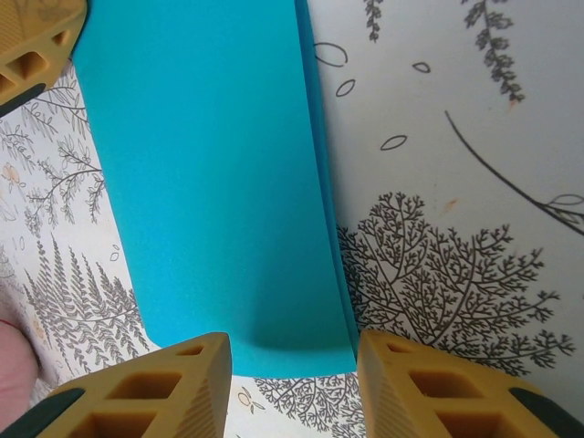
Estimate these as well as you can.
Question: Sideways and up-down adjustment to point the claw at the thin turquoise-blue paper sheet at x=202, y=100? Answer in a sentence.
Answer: Translate 2.5 cm to the left and 5.8 cm up.

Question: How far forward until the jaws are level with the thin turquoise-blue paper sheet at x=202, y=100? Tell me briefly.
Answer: Estimated 3.2 cm.

